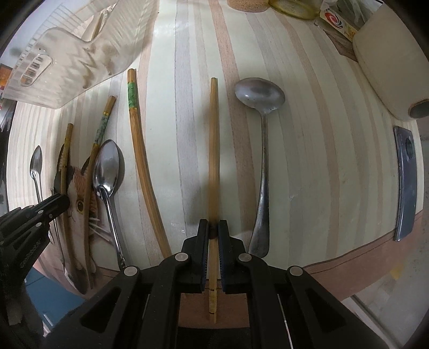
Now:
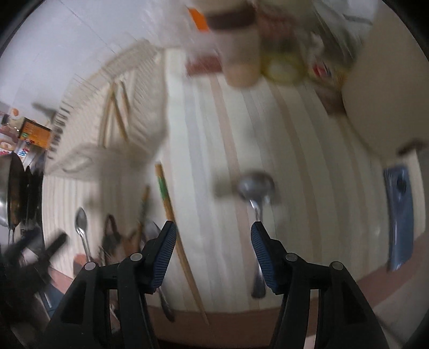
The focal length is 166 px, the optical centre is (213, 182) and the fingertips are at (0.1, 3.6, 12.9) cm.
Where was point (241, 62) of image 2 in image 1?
out of view
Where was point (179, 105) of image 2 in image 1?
[169, 18]
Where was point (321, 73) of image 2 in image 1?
[333, 21]
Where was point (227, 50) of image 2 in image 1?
out of view
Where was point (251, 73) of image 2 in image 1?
[257, 2]
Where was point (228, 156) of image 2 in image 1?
[223, 57]
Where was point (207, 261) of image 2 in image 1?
[184, 195]
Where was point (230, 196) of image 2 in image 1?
[223, 102]
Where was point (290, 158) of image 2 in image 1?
[302, 75]
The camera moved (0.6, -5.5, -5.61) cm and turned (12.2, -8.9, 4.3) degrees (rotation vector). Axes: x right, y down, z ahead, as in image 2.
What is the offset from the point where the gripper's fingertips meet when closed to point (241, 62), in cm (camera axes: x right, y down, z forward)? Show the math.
Match in image 1: out of view, so can't triangulate
Estimated depth ≈ 16.4 cm
Right of the camera ≈ 3.5 cm
Down from the camera ≈ -14.9 cm
Offset = (right, down, depth) − fingertips = (3.5, -14.9, 16.4) − (0.1, 3.6, 12.9) = (3.4, -18.5, 3.5) cm
Would closing now pinch that exact spot? no
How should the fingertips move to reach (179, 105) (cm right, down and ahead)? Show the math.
Match in image 1: (169, 18)
Lens distortion: too large to triangulate
Estimated depth ≈ 23.0 cm
Right of the camera ≈ -5.2 cm
Down from the camera ≈ -11.8 cm
Offset = (right, down, depth) − fingertips = (-5.2, -11.8, 23.0) − (0.1, 3.6, 12.9) = (-5.3, -15.4, 10.1) cm
Would closing now pinch that exact spot? no
